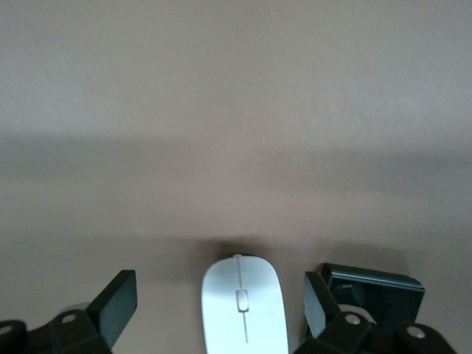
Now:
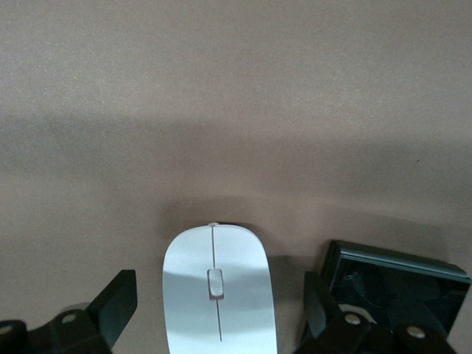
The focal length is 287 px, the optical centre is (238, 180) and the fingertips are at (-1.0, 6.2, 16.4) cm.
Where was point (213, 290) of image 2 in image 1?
[240, 305]
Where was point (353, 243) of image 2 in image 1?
[341, 265]
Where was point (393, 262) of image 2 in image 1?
[369, 279]
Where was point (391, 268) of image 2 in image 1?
[368, 283]
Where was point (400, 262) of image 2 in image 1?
[374, 279]
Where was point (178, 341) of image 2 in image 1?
[215, 344]
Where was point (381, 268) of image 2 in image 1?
[361, 283]
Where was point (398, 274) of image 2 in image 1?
[373, 287]
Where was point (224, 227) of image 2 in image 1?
[246, 258]
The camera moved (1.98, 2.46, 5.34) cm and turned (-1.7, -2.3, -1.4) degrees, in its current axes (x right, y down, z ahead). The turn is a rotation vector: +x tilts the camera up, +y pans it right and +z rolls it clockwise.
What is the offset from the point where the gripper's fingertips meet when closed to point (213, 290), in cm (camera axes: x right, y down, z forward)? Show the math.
Same point in image 1: (240, 305)
Lens distortion: small
Without the rotation = (240, 305) rotated by (1.7, 2.3, 1.4) degrees = (249, 295)
Disparity in x = 249 - 213 = 36 px
Pixels from centre = 249 - 238 = 11 px
Depth = (focal length · move right - pixels from centre · move ahead) / disparity = (287 · 1.98 - 11 · 5.34) / 36 = (568.26 - 58.74) / 36 = 509.52 / 36 = 14.2 cm
Right of the camera = (x - centre x) · depth / focal length = (213 - 238) · 14.2 / 287 = -1.2 cm
Down from the camera = (y - centre y) · depth / focal length = (290 - 180) · 14.2 / 287 = 5.4 cm
From the fingertips = (right, down, depth) - fingertips = (-1.2, 5.4, 14.2) - (-1.0, 6.2, 16.4) = (-0.2, -0.8, -2.2) cm
Would the fingertips close on that exact spot? yes
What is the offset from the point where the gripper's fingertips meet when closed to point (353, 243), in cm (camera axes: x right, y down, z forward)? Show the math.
Same point in image 1: (341, 265)
Lens distortion: small
Without the rotation = (341, 265) rotated by (1.7, 2.3, 1.4) degrees = (351, 260)
Disparity in y = 260 - 243 = 17 px
Pixels from centre = 260 - 180 = 80 px
Depth = (focal length · move down - pixels from centre · move ahead) / disparity = (287 · 2.46 - 80 · 5.34) / 17 = (706.02 - 427.2) / 17 = 278.82 / 17 = 16.4 cm
Right of the camera = (x - centre x) · depth / focal length = (353 - 238) · 16.4 / 287 = 6.6 cm
Down from the camera = (y - centre y) · depth / focal length = (243 - 180) · 16.4 / 287 = 3.6 cm
From the fingertips = (right, down, depth) - fingertips = (6.6, 3.6, 16.4) - (-1.0, 6.2, 16.4) = (7.6, -2.6, 0.0) cm
Would the fingertips close on that exact spot? no
